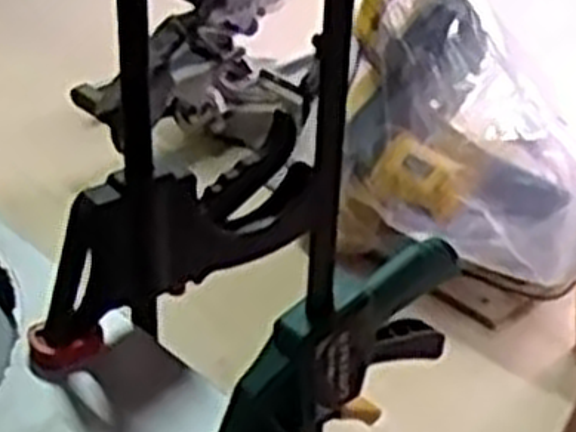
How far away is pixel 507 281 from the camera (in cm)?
188.4

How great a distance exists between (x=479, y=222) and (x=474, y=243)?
0.126ft

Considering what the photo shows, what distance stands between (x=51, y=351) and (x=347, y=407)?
0.529 ft

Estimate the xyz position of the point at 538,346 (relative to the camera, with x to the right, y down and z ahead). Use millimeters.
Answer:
(383, 201, 1790)

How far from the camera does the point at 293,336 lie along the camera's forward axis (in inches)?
20.59

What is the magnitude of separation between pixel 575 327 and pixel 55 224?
102.3cm

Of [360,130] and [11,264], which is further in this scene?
[360,130]

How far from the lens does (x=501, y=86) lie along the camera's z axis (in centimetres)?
177.5

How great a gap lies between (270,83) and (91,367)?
66.75 inches

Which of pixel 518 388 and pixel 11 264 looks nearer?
pixel 11 264

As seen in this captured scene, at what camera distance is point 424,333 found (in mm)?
606

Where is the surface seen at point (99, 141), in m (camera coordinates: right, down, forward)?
(-0.405, -0.161, 2.380)

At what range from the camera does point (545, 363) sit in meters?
1.76

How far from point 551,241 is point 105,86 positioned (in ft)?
2.71

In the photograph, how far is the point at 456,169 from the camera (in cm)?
172.8

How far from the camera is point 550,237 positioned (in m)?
1.79

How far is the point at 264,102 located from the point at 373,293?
5.693 feet

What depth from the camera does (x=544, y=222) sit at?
1.80 metres

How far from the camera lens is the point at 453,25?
5.870 ft

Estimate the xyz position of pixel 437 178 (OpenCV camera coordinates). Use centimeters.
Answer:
(22.7, -5.9, 174.7)
